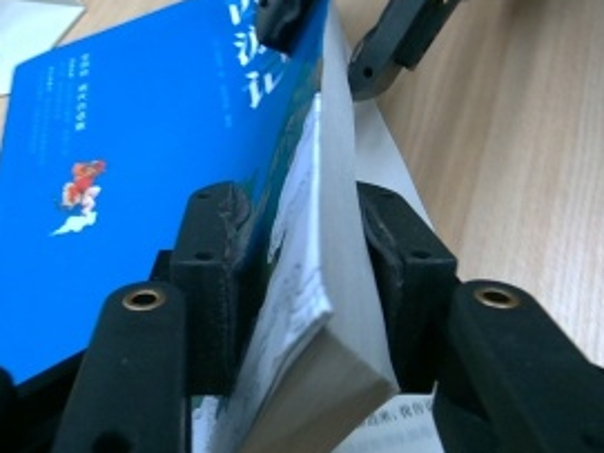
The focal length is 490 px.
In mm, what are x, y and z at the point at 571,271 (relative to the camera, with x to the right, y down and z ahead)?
(90, 15, 171)

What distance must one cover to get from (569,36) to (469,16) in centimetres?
4.5

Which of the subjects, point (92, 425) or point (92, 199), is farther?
point (92, 199)

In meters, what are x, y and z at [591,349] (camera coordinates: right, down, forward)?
(0.089, 0.038, 0.157)

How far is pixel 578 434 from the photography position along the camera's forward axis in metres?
0.052

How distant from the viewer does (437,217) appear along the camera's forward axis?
0.623 ft

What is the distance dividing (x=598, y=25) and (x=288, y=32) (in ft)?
0.494

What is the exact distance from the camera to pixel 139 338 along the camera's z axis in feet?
0.213

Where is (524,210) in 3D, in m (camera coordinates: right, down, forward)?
(0.081, -0.006, 0.186)

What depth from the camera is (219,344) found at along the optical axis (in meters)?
0.080

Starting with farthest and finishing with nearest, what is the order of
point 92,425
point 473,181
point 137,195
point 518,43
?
point 518,43 → point 473,181 → point 137,195 → point 92,425

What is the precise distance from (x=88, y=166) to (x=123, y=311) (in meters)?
0.138

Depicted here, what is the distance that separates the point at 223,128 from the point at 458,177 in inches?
3.71

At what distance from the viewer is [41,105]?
0.722 ft

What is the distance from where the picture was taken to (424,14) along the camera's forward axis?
14.5 centimetres

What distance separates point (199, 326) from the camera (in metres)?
0.079

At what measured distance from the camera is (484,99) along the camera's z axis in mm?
217

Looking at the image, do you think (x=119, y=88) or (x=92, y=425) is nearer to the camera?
(x=92, y=425)

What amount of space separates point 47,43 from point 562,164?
0.302m

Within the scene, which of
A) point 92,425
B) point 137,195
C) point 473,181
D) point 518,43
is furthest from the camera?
point 518,43

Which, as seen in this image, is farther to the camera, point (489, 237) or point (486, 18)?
point (486, 18)

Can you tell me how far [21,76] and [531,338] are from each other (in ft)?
0.862

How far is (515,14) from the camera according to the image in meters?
0.242
